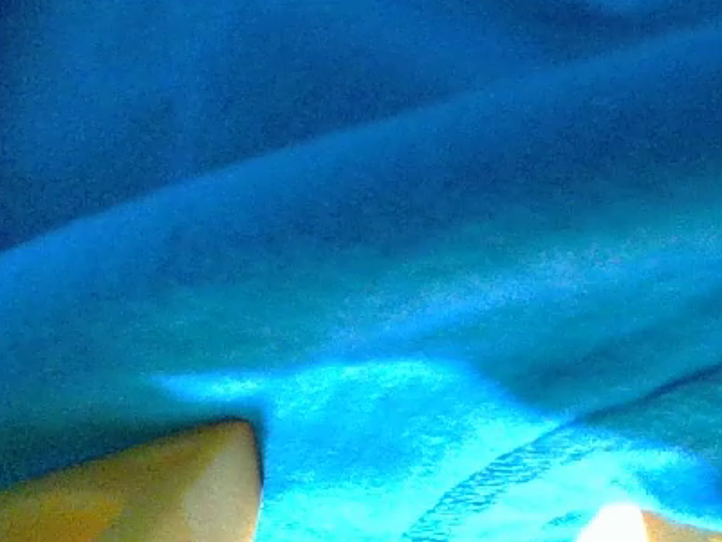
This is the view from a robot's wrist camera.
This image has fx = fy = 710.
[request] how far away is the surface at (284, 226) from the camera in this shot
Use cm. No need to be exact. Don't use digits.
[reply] seven centimetres
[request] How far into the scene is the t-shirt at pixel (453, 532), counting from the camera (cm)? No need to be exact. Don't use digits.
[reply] nine centimetres
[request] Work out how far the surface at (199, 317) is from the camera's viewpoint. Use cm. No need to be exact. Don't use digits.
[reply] seven centimetres
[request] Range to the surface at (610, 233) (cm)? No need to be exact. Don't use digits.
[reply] seven centimetres
